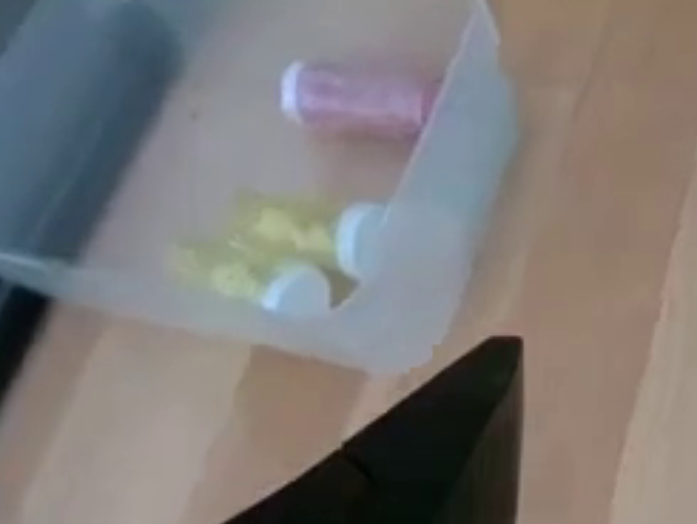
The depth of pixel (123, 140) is 0.418 m.
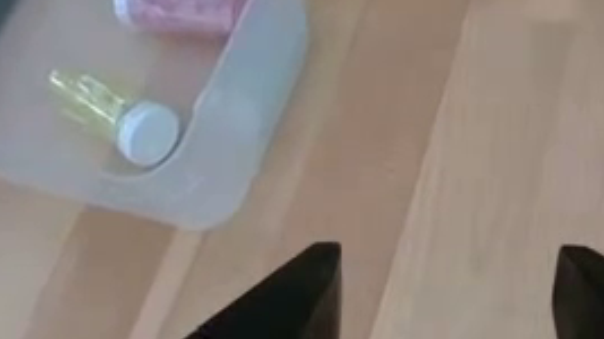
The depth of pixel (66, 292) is 0.317 m.
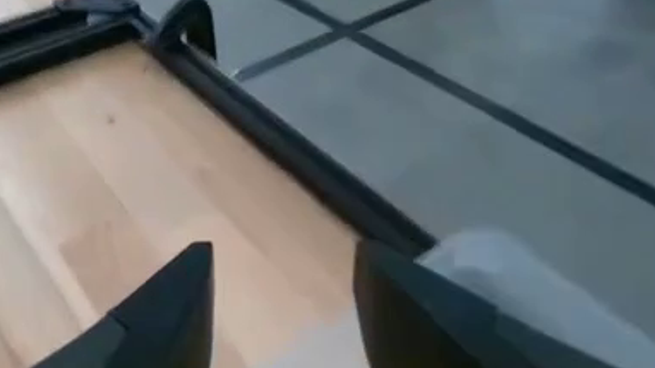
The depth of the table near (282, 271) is 0.313 m.
